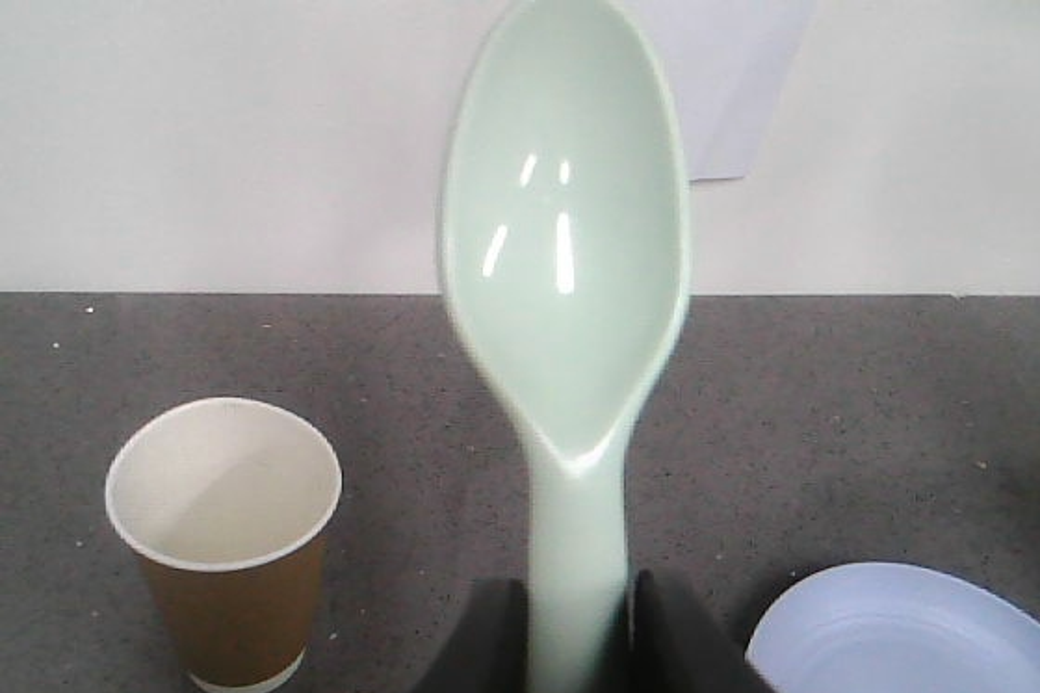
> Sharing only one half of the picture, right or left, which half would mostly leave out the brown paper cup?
Right.
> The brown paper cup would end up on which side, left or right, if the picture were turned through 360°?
Left.
